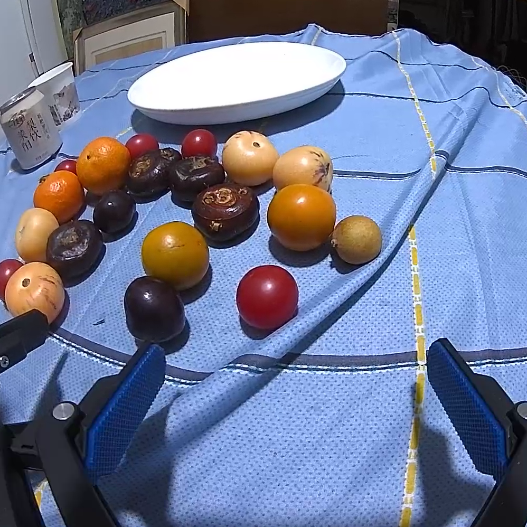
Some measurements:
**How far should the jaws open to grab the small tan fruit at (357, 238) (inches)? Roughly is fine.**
1 in

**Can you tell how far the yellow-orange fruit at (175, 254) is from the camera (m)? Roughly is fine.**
The yellow-orange fruit at (175, 254) sits about 0.15 m away.

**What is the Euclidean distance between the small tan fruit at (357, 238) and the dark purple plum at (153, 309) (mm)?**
I'd say 105 mm.

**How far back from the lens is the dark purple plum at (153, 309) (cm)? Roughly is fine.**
13 cm from the camera.

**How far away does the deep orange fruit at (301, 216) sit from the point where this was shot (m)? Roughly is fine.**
Somewhere near 0.17 m.

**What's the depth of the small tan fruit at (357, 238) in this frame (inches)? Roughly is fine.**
I'd estimate 6 in.

